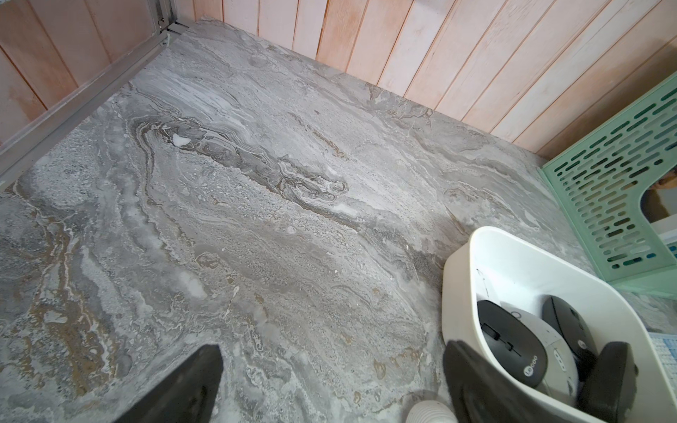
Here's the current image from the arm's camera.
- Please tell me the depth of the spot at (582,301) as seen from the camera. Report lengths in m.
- approx. 0.316 m
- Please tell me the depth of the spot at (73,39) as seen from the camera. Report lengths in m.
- approx. 0.308 m
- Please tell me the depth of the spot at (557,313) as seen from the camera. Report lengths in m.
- approx. 0.304 m
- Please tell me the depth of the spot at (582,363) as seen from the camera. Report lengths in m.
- approx. 0.270 m
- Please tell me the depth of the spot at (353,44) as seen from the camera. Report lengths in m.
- approx. 0.448 m
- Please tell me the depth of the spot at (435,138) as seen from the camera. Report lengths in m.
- approx. 0.460 m
